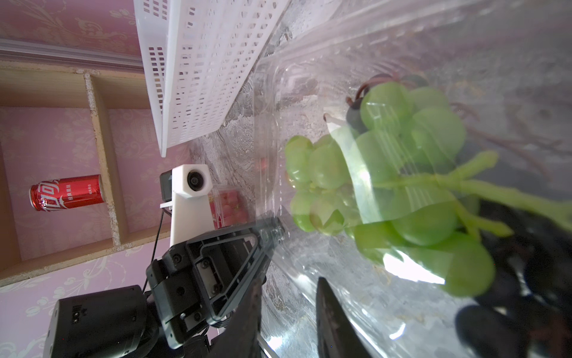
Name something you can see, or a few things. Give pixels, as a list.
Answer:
- clear container (278, 93)

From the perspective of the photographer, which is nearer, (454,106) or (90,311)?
(454,106)

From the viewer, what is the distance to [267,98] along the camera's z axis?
0.24 meters

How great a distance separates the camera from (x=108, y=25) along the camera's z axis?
0.53 metres

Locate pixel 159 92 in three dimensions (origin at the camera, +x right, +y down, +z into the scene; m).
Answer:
(-0.238, -0.145, 0.375)

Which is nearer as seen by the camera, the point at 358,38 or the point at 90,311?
the point at 358,38

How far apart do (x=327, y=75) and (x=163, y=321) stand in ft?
0.74

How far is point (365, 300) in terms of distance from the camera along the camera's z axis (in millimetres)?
169

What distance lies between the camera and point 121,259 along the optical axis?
2.018 feet

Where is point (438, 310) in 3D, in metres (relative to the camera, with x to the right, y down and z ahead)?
(0.094, 0.078, 0.124)

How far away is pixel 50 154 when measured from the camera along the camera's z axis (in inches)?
21.68

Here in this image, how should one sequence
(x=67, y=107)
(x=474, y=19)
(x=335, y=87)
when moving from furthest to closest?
(x=67, y=107)
(x=335, y=87)
(x=474, y=19)

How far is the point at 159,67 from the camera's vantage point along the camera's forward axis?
0.38 metres

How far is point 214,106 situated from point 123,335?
0.831 feet

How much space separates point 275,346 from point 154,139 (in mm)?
680

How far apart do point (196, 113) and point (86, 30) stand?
1.838ft

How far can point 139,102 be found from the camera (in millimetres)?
631

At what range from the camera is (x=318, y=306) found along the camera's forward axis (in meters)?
0.08
